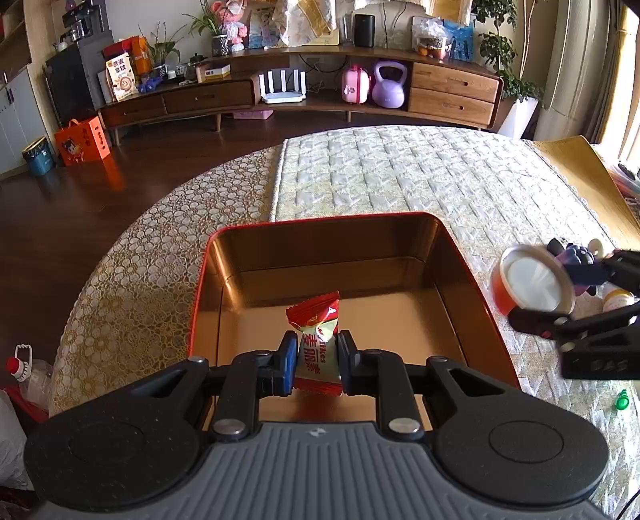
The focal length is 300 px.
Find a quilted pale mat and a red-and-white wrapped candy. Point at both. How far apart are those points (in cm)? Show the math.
Quilted pale mat: pixel (420, 176), depth ~ 37.6 cm
Red-and-white wrapped candy: pixel (316, 340), depth ~ 13.9 cm
Difference across the image ~ 21.0 cm
Depth difference = 37.6 - 13.9 = 23.7 cm
Straight-line distance = sqrt(difference across the image**2 + depth difference**2) = sqrt(21.0**2 + 23.7**2) = 31.7 cm
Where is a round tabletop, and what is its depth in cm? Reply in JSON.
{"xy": [120, 280], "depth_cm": 27.2}
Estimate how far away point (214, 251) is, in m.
0.214
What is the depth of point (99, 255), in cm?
99.0
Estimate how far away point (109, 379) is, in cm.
19.9
